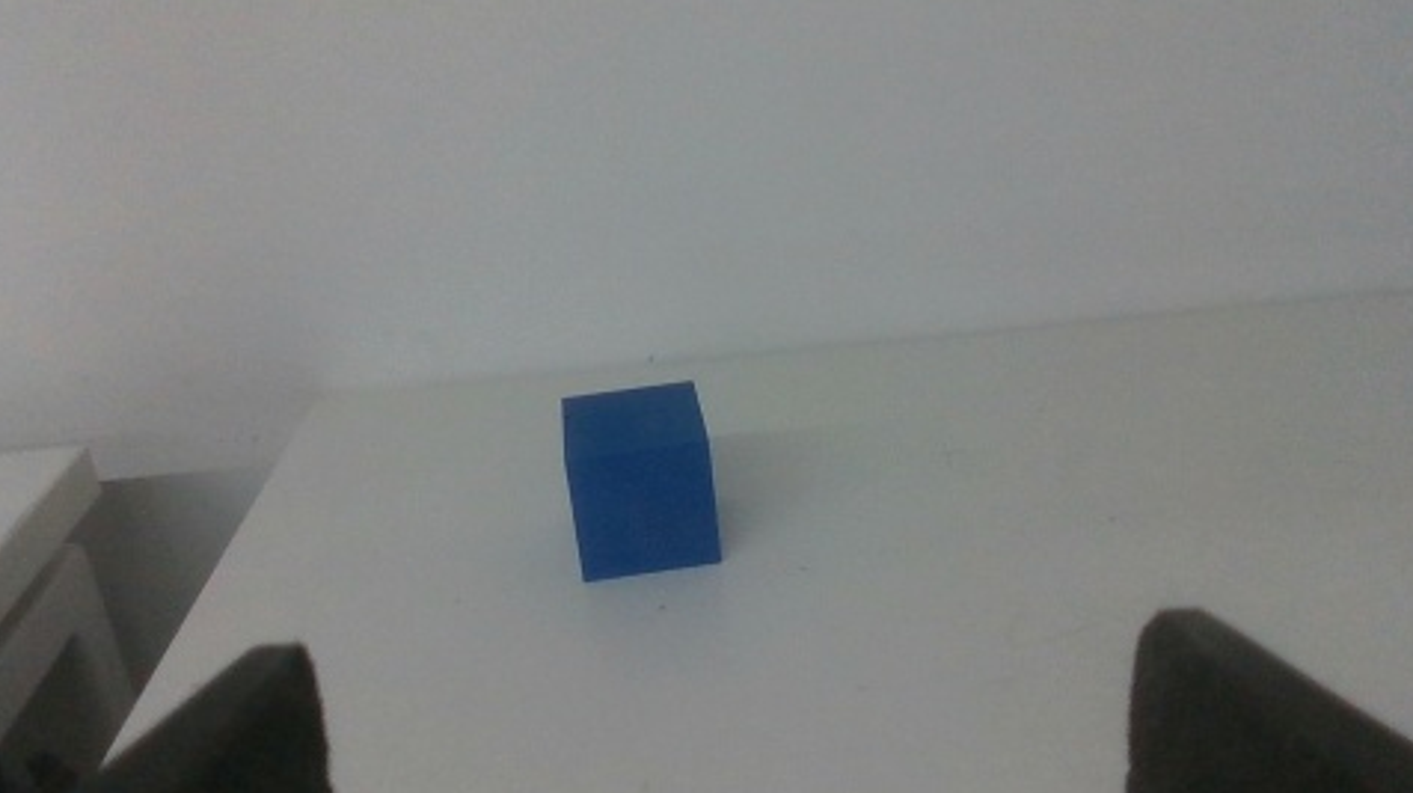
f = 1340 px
wondering how long the blue cube is
Answer in metres. No need to be exact. Return JSON. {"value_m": 0.07}
narrower than 0.03 metres, the blue cube? Return JSON. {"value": false}
